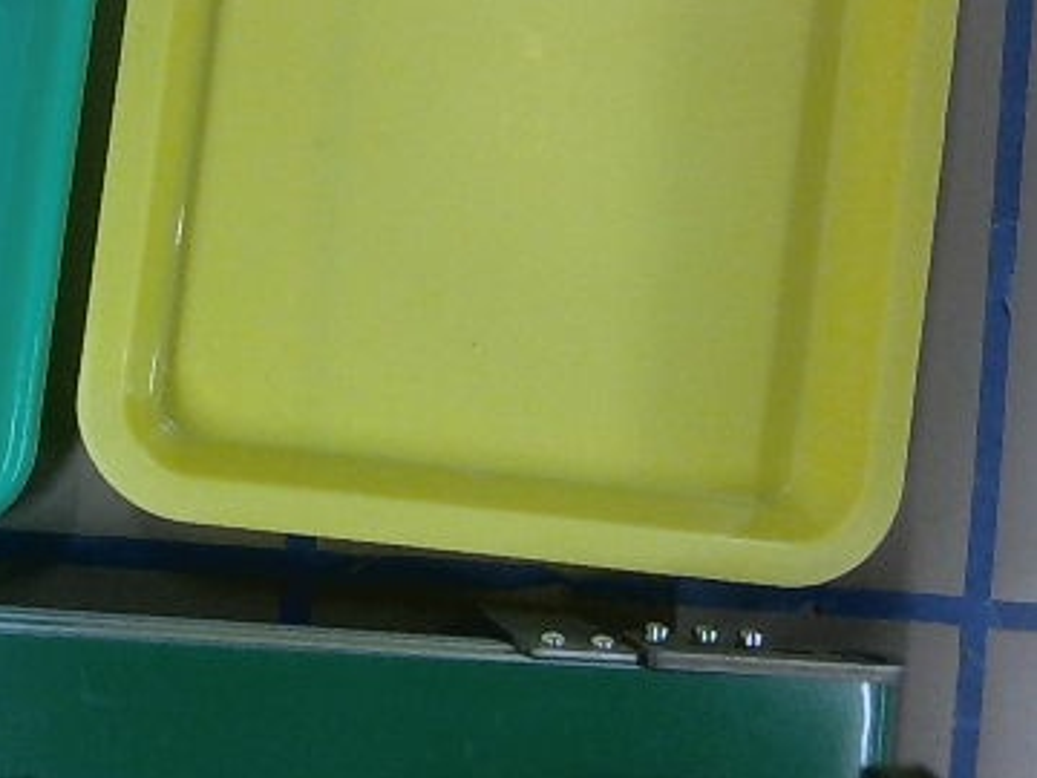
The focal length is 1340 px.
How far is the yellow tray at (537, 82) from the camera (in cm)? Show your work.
True span ≈ 26.2 cm
Edge pixels: (127, 25), (943, 115)
Apparent span = sqrt((943 - 127)^2 + (115 - 25)^2) = 821 px
Distance from the camera = focal length * true span / apparent span = 1340 * 26.2 / 821 = 42.8 cm
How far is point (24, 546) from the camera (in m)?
0.426
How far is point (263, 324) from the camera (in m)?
0.434
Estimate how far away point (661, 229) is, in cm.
45.1
